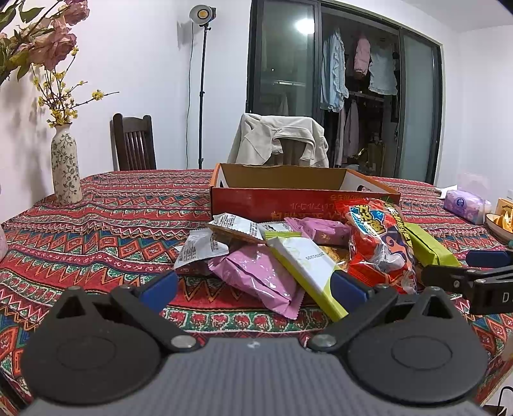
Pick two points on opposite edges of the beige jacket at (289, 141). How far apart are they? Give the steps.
Actual span ≈ 54.3 cm
Edges: (234, 138), (327, 143)
Span in pixels = √((327 − 234)² + (143 − 138)²) = 93 px
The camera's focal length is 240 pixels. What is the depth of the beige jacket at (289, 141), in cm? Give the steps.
Distance from the camera = focal length × actual span / span in pixels = 240 × 54.3 / 93 = 140.1 cm
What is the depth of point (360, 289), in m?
0.102
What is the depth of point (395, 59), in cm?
238.8
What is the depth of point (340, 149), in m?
3.214
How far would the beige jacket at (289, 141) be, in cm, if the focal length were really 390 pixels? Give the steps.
Distance from the camera = focal length × actual span / span in pixels = 390 × 54.3 / 93 = 227.7 cm
